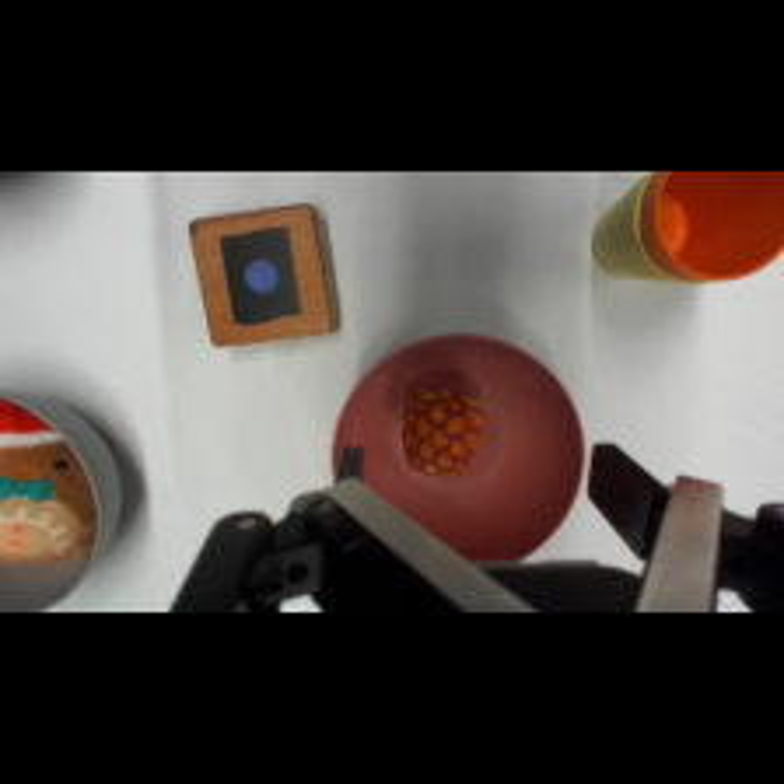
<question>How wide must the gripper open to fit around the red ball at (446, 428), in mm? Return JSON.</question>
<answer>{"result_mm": 61}</answer>
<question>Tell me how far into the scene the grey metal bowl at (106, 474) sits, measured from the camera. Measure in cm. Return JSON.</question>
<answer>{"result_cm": 31.7}</answer>
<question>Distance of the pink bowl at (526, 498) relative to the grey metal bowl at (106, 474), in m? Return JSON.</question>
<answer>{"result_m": 0.320}</answer>
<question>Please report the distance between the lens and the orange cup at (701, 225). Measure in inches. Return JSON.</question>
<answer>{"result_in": 11.4}</answer>
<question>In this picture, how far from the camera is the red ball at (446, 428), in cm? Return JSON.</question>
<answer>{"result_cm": 33.6}</answer>
